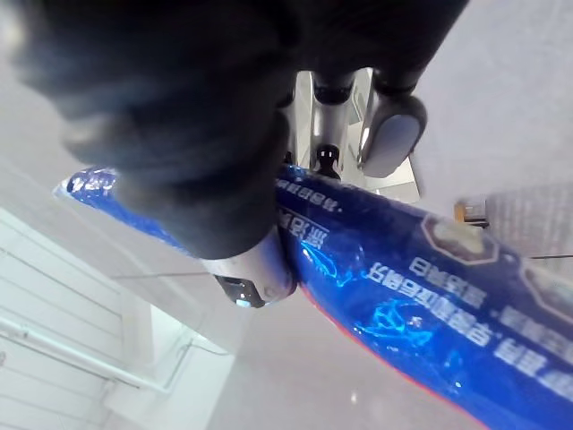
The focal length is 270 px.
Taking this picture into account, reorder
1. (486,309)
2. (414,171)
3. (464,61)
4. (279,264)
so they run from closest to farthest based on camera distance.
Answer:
(486,309)
(279,264)
(464,61)
(414,171)

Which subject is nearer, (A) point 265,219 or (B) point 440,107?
(A) point 265,219

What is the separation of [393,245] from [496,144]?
0.438 meters

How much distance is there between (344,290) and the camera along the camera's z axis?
8.3 centimetres

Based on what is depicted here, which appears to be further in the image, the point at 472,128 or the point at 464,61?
the point at 472,128

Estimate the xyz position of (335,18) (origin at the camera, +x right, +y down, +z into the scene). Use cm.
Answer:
(1.2, -4.3, 5.6)

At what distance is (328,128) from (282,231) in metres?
0.066

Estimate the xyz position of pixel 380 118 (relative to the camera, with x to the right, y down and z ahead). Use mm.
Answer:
(38, -40, 101)

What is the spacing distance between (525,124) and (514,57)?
0.095 metres

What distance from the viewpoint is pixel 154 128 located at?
1.92 inches

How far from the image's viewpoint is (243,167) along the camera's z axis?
0.195 ft

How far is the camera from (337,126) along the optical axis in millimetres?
133

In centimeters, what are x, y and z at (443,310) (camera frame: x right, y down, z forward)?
(4.2, 2.2, 6.9)

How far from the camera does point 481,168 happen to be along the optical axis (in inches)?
16.85

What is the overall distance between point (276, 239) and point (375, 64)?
0.058 metres

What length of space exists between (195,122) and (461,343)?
0.079 m

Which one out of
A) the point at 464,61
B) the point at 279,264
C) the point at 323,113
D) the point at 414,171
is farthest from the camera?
the point at 414,171

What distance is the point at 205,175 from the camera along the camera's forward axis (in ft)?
0.187

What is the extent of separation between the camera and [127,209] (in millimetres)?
65

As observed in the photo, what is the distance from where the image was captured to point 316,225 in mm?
91

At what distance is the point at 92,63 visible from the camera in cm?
4.2

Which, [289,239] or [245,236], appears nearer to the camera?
[245,236]

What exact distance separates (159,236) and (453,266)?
4.74 inches
